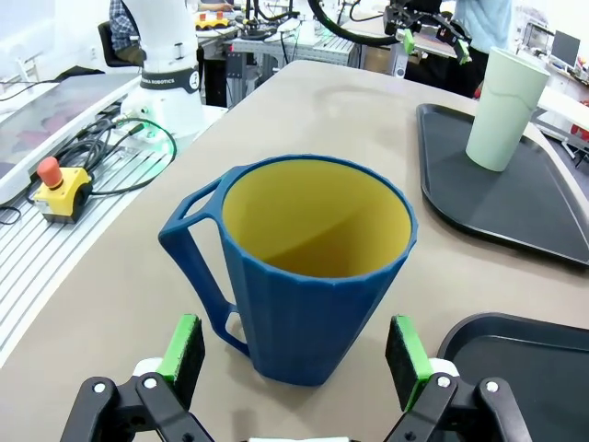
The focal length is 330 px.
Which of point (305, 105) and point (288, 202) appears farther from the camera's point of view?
point (305, 105)

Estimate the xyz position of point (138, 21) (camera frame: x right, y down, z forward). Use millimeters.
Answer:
(-285, -377, 473)

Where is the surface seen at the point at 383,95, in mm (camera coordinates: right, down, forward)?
(164, -249, 570)

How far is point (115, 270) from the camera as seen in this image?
0.24m

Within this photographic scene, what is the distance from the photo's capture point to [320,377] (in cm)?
17.5

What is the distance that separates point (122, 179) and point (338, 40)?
151.2 centimetres

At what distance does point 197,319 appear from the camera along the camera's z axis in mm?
121

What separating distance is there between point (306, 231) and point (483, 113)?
13.67 inches

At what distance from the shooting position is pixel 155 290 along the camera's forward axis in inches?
9.06

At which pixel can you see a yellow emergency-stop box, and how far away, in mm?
(58, 184), 427 mm

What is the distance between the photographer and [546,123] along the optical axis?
9.641 ft

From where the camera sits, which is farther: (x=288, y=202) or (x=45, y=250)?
(x=45, y=250)

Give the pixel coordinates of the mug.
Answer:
(313, 267)

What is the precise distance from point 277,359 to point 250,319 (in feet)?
0.12

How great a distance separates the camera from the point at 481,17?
1.19 metres

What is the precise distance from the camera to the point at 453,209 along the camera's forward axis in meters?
0.33

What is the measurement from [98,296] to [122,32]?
209.2 cm

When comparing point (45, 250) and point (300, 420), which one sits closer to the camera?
point (300, 420)

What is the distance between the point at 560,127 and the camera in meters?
2.94
